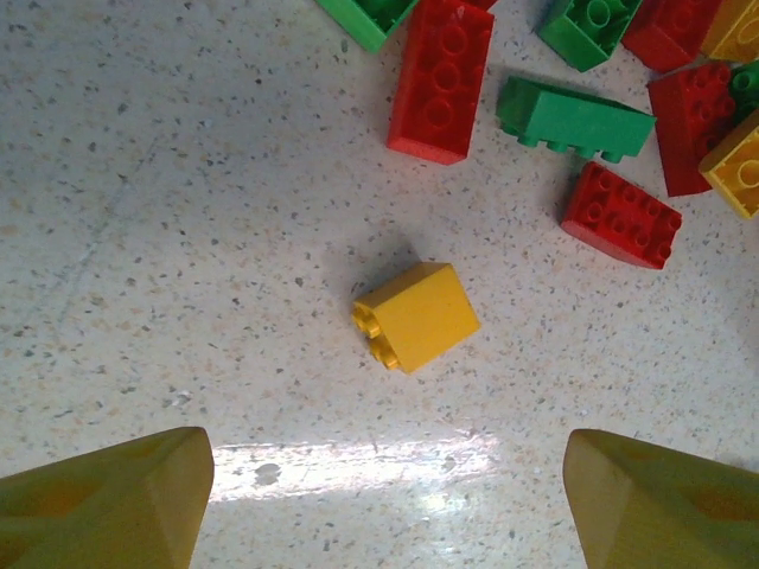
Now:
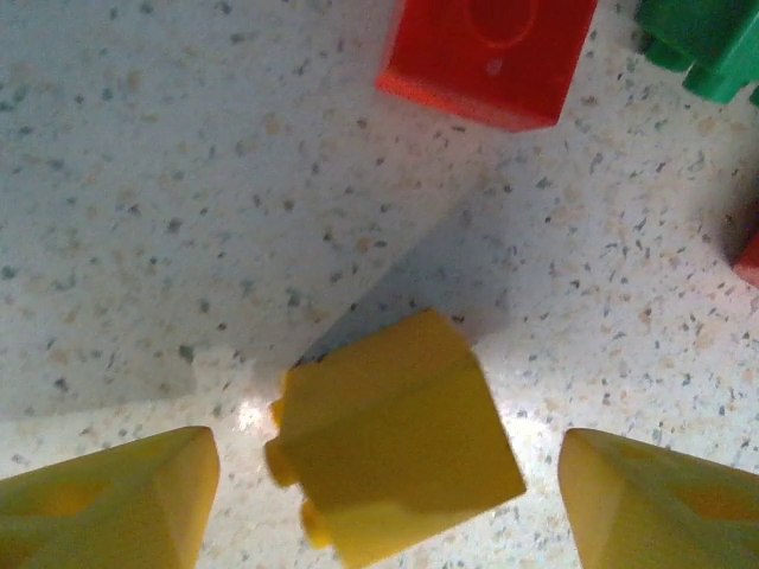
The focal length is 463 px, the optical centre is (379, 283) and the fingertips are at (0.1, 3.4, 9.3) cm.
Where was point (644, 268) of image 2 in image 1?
[520, 230]
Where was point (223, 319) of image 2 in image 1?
[317, 262]
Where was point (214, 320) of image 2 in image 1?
[312, 263]
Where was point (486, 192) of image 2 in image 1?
[439, 195]
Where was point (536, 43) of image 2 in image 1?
[454, 126]
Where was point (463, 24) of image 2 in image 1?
[424, 120]
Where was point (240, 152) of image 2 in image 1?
[324, 179]
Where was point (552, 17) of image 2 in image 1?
[459, 116]
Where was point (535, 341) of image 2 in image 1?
[471, 270]
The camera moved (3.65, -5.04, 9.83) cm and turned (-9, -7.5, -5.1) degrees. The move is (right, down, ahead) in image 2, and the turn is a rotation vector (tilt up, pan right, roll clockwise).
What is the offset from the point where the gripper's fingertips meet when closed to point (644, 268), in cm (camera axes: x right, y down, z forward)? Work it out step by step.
Same point in image 1: (520, 230)
Lens distortion: small
With the camera's turn undone = (520, 230) rotated by (9, 7.5, 5.1) degrees = (603, 166)
Shift in y = 166 - 268 = -102 px
Pixels from centre = 166 - 283 = -117 px
Depth = (focal length * move down - pixels from centre * move ahead) / shift = (463 * (-5.04) - (-117) * 9.83) / (-102) = (-2333.52 - (-1150.11)) / (-102) = -1183.41 / (-102) = 11.6 cm
Right of the camera = (x - centre x) * depth / focal length = (644 - 379) * 11.6 / 463 = 6.6 cm
Down from the camera = (y - centre y) * depth / focal length = (268 - 283) * 11.6 / 463 = -0.4 cm
Offset = (right, down, depth) - fingertips = (6.6, -0.4, 11.6) - (0.1, 3.4, 9.3) = (6.5, -3.8, 2.3) cm
Is that point where the fingertips would close? no
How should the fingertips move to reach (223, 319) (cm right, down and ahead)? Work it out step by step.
Same point in image 1: (317, 262)
Lens distortion: small
With the camera's turn undone = (317, 262) rotated by (9, 7.5, 5.1) degrees = (383, 186)
Shift in x = 383 - 223 = 160 px
Pixels from centre = 383 - 379 = 4 px
Depth = (focal length * move right - pixels from centre * move ahead) / shift = (463 * 3.65 - 4 * 9.83) / 160 = (1689.95 - 39.32) / 160 = 1650.63 / 160 = 10.3 cm
Right of the camera = (x - centre x) * depth / focal length = (223 - 379) * 10.3 / 463 = -3.5 cm
Down from the camera = (y - centre y) * depth / focal length = (319 - 283) * 10.3 / 463 = 0.8 cm
Offset = (right, down, depth) - fingertips = (-3.5, 0.8, 10.3) - (0.1, 3.4, 9.3) = (-3.6, -2.6, 1.0) cm
Is that point where the fingertips would close? no
